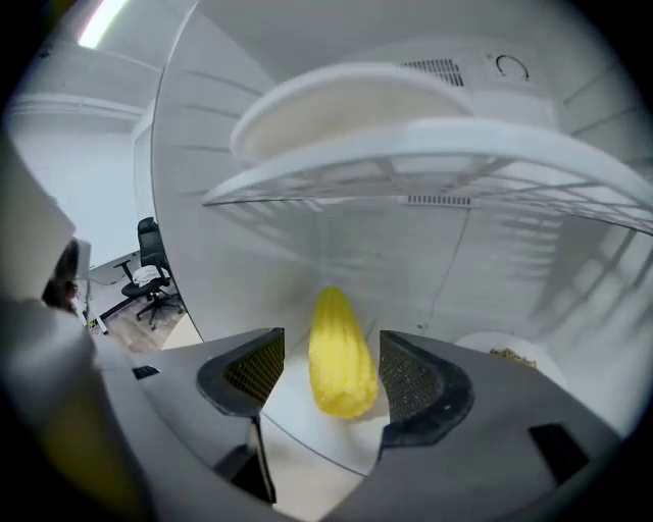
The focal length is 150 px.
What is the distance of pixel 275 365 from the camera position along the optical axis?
0.274ft

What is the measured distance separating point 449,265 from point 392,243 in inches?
3.04

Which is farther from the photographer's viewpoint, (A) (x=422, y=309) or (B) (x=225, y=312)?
(A) (x=422, y=309)

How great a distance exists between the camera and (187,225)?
97mm

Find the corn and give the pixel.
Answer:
(339, 348)

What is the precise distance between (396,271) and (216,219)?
8.40 inches

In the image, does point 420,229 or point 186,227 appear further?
point 420,229

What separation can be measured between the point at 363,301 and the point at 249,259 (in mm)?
167

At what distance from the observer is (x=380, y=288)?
21.4 cm

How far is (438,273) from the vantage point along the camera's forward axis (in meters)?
0.168

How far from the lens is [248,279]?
0.149m

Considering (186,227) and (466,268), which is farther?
(466,268)

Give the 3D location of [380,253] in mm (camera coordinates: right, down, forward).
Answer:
(72, -5, 204)

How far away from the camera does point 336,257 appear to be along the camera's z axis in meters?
0.239

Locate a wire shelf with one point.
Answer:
[459, 154]

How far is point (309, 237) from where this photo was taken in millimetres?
226

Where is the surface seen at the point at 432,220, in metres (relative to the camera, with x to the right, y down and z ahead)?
(0.127, -0.044, 0.164)

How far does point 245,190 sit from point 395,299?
215 mm

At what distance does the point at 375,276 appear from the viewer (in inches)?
8.43
